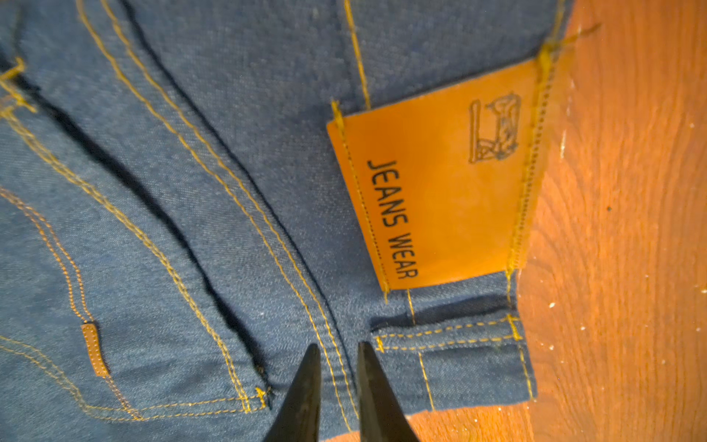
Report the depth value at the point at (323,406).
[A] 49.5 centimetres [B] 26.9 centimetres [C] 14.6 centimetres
[C] 14.6 centimetres
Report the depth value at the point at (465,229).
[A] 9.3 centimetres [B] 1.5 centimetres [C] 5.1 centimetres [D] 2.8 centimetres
[A] 9.3 centimetres
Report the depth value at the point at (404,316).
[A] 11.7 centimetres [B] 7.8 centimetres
[A] 11.7 centimetres
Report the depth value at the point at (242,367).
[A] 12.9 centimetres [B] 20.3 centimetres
[A] 12.9 centimetres
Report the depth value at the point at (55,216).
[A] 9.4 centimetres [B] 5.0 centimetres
[A] 9.4 centimetres
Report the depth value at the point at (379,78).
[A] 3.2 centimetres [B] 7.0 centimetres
[B] 7.0 centimetres
